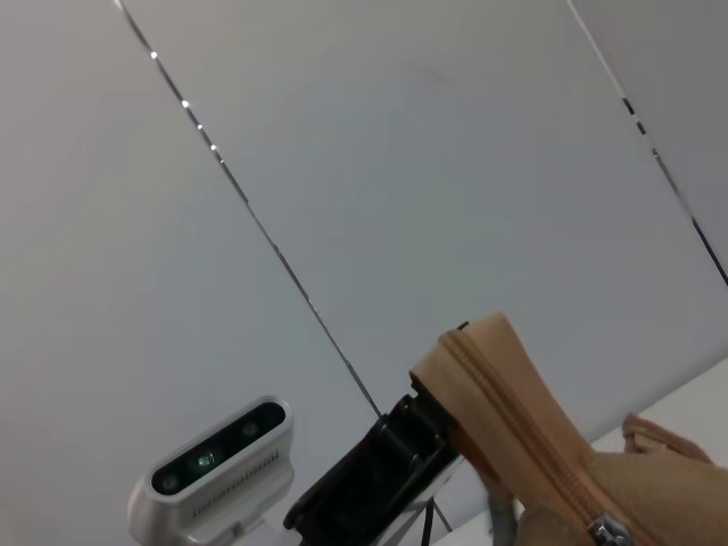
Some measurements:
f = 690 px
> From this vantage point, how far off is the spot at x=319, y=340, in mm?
Depth: 723 mm.
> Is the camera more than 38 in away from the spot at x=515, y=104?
no
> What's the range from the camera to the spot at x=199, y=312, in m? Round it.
It's about 0.71 m away.
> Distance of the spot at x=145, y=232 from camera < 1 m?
yes
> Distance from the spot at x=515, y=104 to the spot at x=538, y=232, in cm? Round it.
Close to 14 cm.
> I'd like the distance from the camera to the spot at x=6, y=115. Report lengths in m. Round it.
The spot at x=6, y=115 sits about 0.67 m away.
